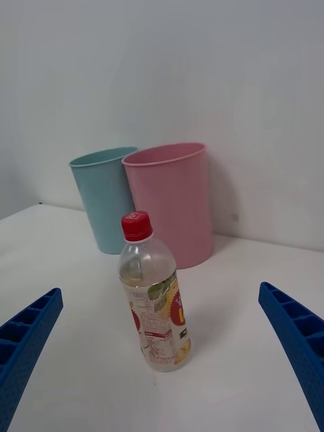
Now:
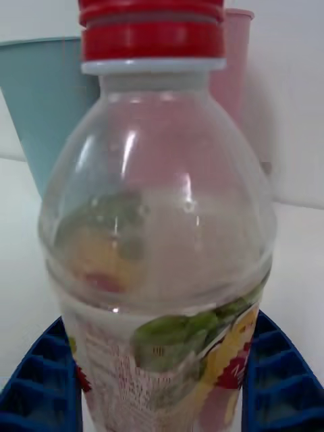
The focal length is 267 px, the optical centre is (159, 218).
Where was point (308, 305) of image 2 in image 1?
[239, 300]
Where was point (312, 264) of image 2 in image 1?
[250, 278]
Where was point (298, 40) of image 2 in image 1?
[240, 148]
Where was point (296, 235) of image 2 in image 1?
[248, 261]
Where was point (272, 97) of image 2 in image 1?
[231, 177]
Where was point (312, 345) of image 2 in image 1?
[233, 317]
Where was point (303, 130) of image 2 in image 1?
[252, 196]
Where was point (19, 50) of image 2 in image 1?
[88, 168]
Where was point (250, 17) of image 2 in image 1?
[203, 151]
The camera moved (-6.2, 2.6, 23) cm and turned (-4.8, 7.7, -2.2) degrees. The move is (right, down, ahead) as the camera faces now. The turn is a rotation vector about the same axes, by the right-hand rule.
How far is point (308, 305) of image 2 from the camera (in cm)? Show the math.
Same point in image 1: (239, 300)
Lens distortion: small
Corrected for the turn = (239, 300) rotated by (4.8, -7.7, 2.2) degrees = (197, 276)
Shift in x = 197 - 308 = -111 px
Pixels from centre = 197 - 159 = 38 px
Depth = (focal length × move right - pixels from centre × move ahead) / shift = (267 × (-6.2) - 38 × 23) / (-111) = (-1655.4 - 874) / (-111) = -2529.4 / (-111) = 22.8 cm
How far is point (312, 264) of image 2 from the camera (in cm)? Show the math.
Same point in image 1: (250, 278)
Lens distortion: small
Corrected for the turn = (250, 278) rotated by (4.8, -7.7, 2.2) degrees = (209, 256)
Shift in x = 209 - 312 = -103 px
Pixels from centre = 209 - 159 = 50 px
Depth = (focal length × move right - pixels from centre × move ahead) / shift = (267 × (-6.2) - 50 × 23) / (-103) = (-1655.4 - 1150) / (-103) = -2805.4 / (-103) = 27.2 cm
